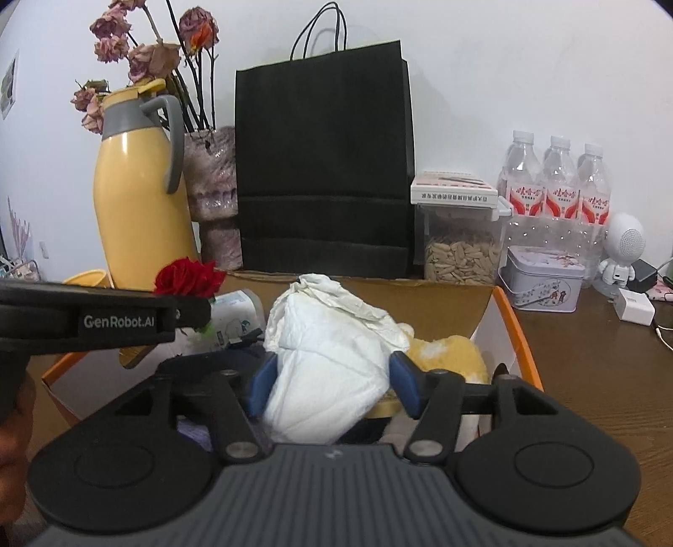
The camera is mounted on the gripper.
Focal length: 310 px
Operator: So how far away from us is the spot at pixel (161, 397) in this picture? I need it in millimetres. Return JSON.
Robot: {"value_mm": 72}
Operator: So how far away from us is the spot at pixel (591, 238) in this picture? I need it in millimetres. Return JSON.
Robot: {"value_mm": 358}
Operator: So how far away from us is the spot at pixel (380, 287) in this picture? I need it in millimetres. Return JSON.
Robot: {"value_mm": 291}
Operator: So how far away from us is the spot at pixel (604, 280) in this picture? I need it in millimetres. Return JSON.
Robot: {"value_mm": 372}
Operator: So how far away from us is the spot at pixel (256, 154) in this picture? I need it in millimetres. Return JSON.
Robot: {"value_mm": 417}
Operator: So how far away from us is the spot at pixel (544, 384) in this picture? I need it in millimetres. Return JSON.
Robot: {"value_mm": 233}
